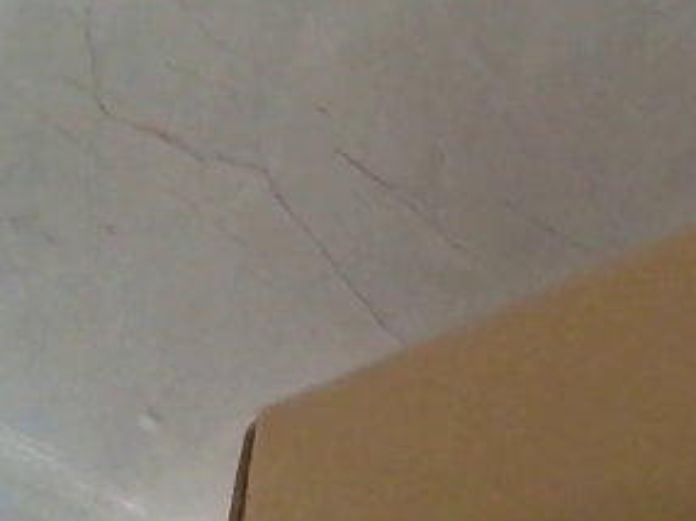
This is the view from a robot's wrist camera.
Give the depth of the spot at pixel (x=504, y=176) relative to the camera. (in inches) Its depth is about 8.3 inches.
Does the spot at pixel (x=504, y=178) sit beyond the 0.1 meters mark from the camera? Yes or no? Yes.
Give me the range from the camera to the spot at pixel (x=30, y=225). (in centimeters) That's 19.9 centimeters.
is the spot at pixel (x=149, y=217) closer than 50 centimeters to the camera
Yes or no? Yes.
